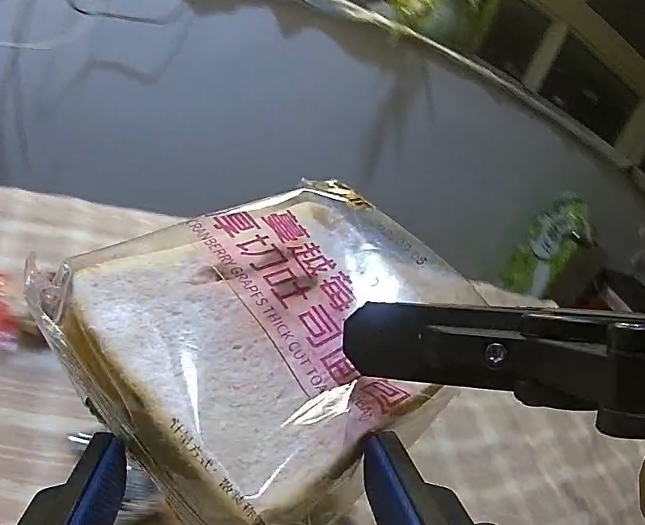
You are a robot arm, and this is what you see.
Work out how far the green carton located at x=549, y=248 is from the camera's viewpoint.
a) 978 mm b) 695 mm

a)

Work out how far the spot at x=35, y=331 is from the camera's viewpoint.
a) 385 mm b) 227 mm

b)

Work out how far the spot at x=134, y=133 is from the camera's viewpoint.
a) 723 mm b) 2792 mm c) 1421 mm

a)

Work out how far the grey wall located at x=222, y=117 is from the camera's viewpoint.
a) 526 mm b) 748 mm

b)

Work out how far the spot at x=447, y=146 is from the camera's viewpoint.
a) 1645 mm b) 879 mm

b)

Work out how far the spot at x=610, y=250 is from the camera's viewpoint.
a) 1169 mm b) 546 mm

a)

